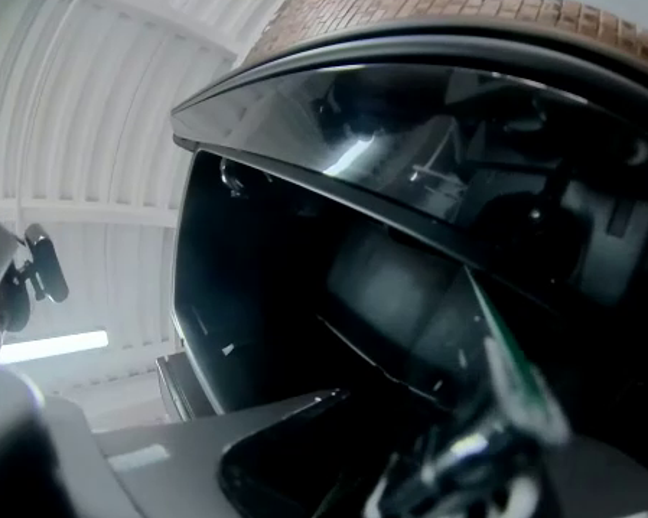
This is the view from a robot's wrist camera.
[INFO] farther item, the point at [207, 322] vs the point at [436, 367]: The point at [207, 322].
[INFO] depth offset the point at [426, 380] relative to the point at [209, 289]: -8.6 centimetres.
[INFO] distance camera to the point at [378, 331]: 44.2 centimetres.
